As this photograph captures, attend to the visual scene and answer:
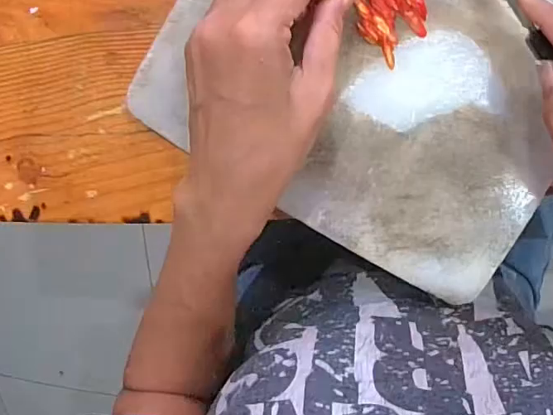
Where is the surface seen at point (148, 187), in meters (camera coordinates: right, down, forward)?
(-0.079, -0.011, 0.309)

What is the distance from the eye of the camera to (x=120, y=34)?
11.25 inches

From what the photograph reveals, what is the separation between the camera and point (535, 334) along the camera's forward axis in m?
0.261

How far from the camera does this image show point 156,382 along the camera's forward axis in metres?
0.309

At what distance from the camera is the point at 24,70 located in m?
0.299

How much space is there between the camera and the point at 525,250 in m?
0.486

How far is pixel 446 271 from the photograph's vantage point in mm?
293

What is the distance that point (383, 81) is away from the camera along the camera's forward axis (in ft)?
0.890

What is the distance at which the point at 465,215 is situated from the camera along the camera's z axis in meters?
0.284

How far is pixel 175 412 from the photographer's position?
29.0 cm
